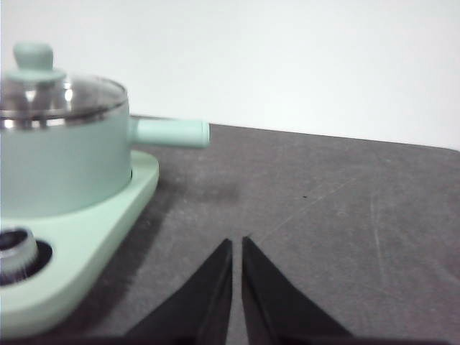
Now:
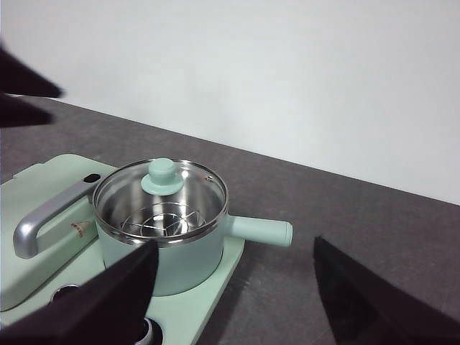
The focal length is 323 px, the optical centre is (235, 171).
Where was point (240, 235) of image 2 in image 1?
[147, 139]
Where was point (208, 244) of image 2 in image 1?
[105, 141]
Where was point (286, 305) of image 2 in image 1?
[215, 226]
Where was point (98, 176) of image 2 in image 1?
out of view
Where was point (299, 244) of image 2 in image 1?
[224, 178]
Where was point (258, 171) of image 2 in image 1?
hidden
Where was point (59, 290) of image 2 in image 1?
out of view
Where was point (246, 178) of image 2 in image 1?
hidden
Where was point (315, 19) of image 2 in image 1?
out of view
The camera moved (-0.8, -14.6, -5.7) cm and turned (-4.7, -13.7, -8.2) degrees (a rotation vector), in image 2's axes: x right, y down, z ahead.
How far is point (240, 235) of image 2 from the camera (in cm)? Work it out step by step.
Same point in image 1: (147, 139)
Lens distortion: small
Without the rotation = (147, 139) rotated by (4.7, 13.7, 8.2) degrees = (233, 107)
Shift in y = 107 - 235 = -128 px
Pixels from centre = 107 - 171 = -64 px
Depth = (focal length × move down - pixels from centre × move ahead) / shift = (323 × (-14.6) - (-64) × (-5.7)) / (-128) = (-4715.8 - 364.8) / (-128) = -5080.6 / (-128) = 39.7 cm
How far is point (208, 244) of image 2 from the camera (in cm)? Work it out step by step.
Same point in image 1: (105, 141)
Lens distortion: small
Without the rotation = (105, 141) rotated by (4.7, 13.7, 8.2) degrees = (194, 105)
Shift in y = 105 - 244 = -139 px
Pixels from centre = 105 - 171 = -66 px
Depth = (focal length × move down - pixels from centre × move ahead) / shift = (323 × (-14.6) - (-66) × (-5.7)) / (-139) = (-4715.8 - 376.2) / (-139) = -5092 / (-139) = 36.6 cm
